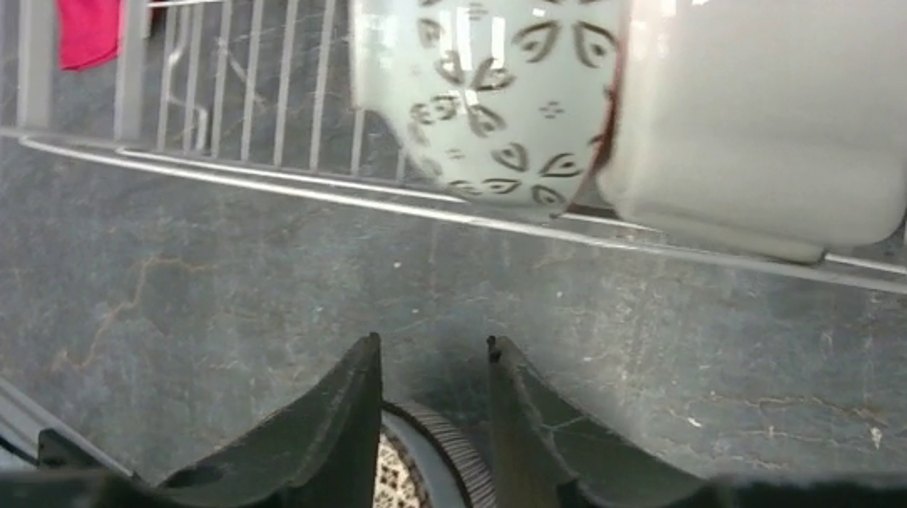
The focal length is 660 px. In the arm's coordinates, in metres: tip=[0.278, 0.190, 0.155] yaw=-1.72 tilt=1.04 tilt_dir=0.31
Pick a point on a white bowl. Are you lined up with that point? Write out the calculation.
White bowl: at (804, 35)
Spot straight below the gripper: (646, 323)
Error right in the image ≈ 0.077 m
Error up in the image ≈ 0.053 m
Image right, in the arm's axes = (cos(yaw), sin(yaw)) = (cos(-1.72), sin(-1.72)) = (-0.149, -0.989)
Image up, in the arm's axes = (-sin(yaw), cos(yaw)) = (0.989, -0.149)
Move = error right × image right + error up × image up = 0.077 × (-0.149, -0.989) + 0.053 × (0.989, -0.149) = (0.041, -0.084) m
New position = tip + move = (0.278, 0.190) + (0.041, -0.084) = (0.319, 0.106) m
Distance to move = √(0.041² + (-0.084)²) = 0.093 m
Lined up (within 0.02 m)? 0.093 ≥ 0.02, so no
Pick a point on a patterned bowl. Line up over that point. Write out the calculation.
Patterned bowl: at (492, 7)
Spot straight below the gripper: (646, 323)
Error right in the image ≈ 0.011 m (as if seen from straight overhead; perspective puts the point's pixel left of the landing spot)
Error up in the image ≈ 0.080 m
Image right, in the arm's axes = (cos(yaw), sin(yaw)) = (cos(-1.72), sin(-1.72)) = (-0.149, -0.989)
Image up, in the arm's axes = (-sin(yaw), cos(yaw)) = (0.989, -0.149)
Move = error right × image right + error up × image up = 0.011 × (-0.149, -0.989) + 0.080 × (0.989, -0.149) = (0.077, -0.023) m
New position = tip + move = (0.278, 0.190) + (0.077, -0.023) = (0.355, 0.167) m
Distance to move = √(0.077² + (-0.023)²) = 0.080 m
Lined up to begin with (within 0.02 m)? 0.080 ≥ 0.02, so no
